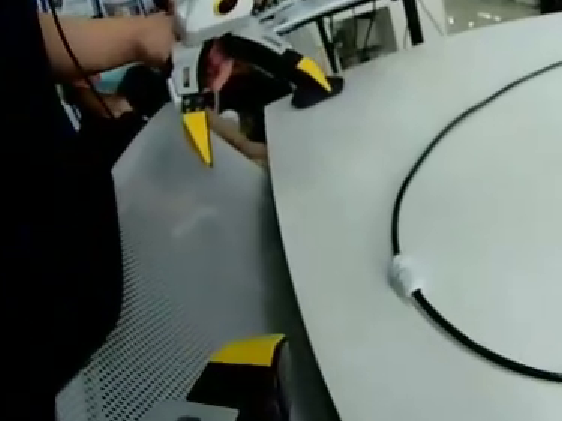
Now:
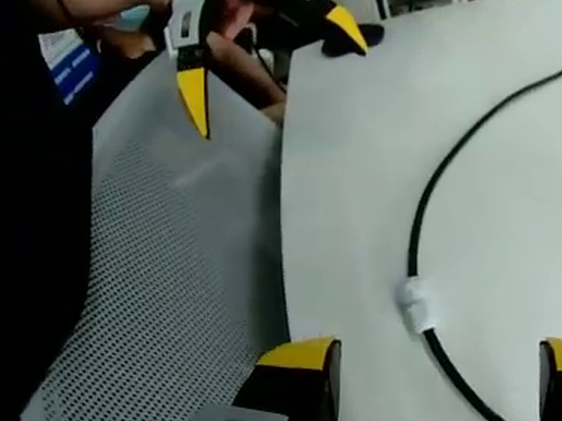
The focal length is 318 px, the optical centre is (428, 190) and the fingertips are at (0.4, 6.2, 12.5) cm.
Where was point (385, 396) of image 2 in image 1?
[389, 348]
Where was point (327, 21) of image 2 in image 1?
[298, 70]
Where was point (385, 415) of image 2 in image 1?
[391, 364]
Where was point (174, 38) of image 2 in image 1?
[178, 87]
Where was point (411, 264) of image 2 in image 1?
[394, 245]
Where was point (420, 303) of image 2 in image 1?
[405, 271]
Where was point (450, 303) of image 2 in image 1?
[429, 270]
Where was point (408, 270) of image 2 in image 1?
[393, 250]
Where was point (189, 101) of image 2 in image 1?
[195, 136]
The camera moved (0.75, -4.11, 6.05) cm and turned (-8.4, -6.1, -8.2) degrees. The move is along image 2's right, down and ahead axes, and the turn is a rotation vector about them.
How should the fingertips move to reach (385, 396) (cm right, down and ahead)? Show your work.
In image 1: (389, 348)
Lens distortion: too large to triangulate
Estimated depth: about 15.3 cm
Right of the camera: about -2.4 cm
Down from the camera: about 11.8 cm
From the fingertips = (right, down, depth) - fingertips = (-2.4, 11.8, 15.3) - (0.4, 6.2, 12.5) = (-2.8, 5.6, 2.8) cm
Between the fingers? no
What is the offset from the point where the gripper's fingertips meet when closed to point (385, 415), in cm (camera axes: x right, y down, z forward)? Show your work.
In image 1: (391, 364)
Lens distortion: too large to triangulate
Estimated depth: about 14.5 cm
Right of the camera: about -2.4 cm
Down from the camera: about 12.7 cm
From the fingertips = (right, down, depth) - fingertips = (-2.4, 12.7, 14.5) - (0.4, 6.2, 12.5) = (-2.8, 6.5, 2.0) cm
Between the fingers? no
